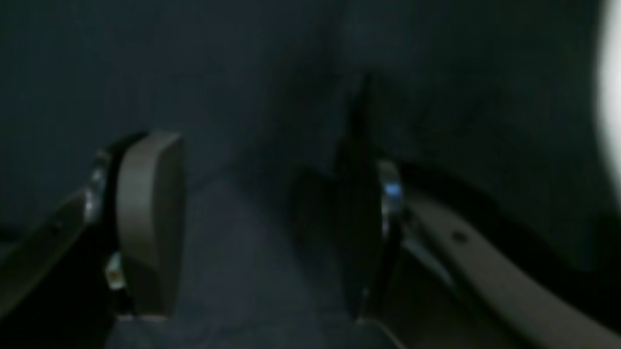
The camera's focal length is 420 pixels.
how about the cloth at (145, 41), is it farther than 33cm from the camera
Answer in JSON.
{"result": false}

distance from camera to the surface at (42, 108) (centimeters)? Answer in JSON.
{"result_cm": 25.9}

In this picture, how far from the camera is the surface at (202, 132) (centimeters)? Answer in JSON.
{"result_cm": 19.3}

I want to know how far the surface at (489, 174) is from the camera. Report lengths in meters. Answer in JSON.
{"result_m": 0.139}

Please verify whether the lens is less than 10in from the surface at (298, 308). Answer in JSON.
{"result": true}

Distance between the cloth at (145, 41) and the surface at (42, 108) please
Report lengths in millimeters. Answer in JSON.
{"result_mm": 104}

